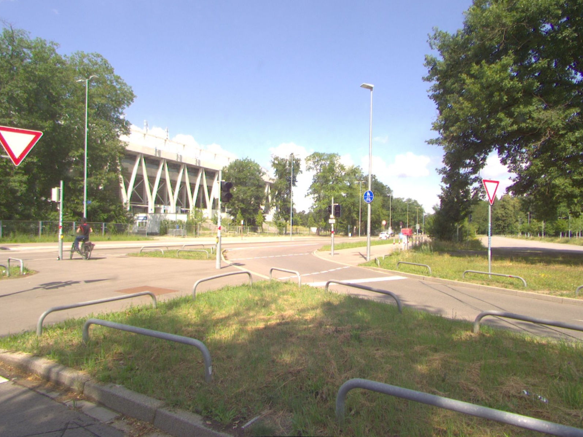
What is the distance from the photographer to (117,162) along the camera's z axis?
49.7 meters

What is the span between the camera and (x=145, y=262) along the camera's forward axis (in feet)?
47.9

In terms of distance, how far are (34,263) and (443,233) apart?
32277mm

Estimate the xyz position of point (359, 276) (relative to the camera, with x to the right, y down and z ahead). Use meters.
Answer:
(2.31, 1.91, 12.09)

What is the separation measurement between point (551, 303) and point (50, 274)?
43.5ft

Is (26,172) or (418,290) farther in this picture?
(26,172)

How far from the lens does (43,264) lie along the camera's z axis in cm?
1339

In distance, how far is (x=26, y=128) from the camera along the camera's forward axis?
769cm

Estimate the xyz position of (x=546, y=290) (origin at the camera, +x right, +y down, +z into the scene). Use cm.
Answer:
(670, 183, 933)

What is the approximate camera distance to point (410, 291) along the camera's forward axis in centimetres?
916

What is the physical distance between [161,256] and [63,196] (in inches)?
201

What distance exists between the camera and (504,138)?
58.9 ft

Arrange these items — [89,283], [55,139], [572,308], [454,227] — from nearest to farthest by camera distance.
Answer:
[572,308] → [89,283] → [454,227] → [55,139]

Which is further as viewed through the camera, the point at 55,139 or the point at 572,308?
the point at 55,139

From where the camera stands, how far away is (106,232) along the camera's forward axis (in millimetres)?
46853

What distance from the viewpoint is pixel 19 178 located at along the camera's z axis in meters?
36.5

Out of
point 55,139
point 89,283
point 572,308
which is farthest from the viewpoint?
point 55,139

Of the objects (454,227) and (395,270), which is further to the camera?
(454,227)

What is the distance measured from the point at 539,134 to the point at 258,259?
50.5 ft

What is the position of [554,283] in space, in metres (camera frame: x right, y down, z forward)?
(7.31, 1.74, 9.89)

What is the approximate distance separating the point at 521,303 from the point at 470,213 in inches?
1021

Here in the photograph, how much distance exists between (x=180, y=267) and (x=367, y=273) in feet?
22.7

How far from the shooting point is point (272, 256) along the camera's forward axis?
803 inches
